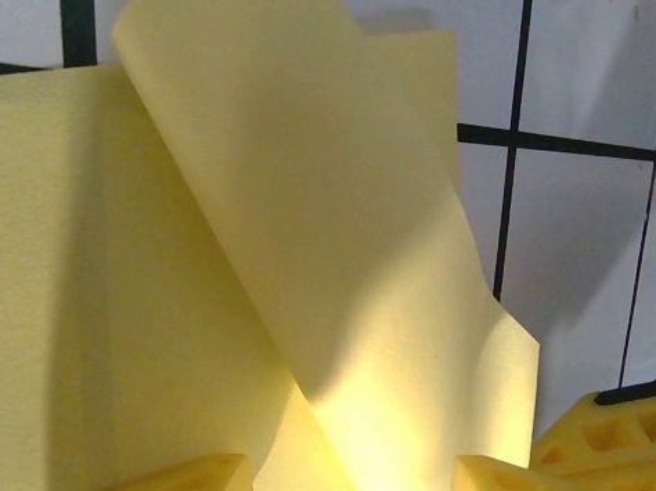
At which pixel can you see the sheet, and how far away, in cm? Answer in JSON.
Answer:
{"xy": [317, 223], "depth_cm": 8.3}

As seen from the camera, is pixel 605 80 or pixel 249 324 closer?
pixel 249 324

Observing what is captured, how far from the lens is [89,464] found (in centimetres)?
7.5

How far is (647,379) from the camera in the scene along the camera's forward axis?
9.26 inches

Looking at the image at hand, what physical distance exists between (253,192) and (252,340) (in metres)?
0.03

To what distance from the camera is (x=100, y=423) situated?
0.08 m

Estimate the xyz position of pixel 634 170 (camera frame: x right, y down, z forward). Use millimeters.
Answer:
(106, -26, 188)

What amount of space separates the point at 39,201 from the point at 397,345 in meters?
0.06

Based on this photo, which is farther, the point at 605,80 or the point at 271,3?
the point at 605,80

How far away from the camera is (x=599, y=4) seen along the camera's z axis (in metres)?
0.15

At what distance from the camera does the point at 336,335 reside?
0.09 m

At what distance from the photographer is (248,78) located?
7.7 centimetres

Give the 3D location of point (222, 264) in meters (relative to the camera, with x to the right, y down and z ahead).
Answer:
(-0.016, 0.003, 0.085)

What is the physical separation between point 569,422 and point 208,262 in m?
0.10

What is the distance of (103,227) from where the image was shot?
73mm

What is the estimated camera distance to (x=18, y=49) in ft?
0.21

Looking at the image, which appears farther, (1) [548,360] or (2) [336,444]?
(1) [548,360]

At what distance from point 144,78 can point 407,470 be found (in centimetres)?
7.9
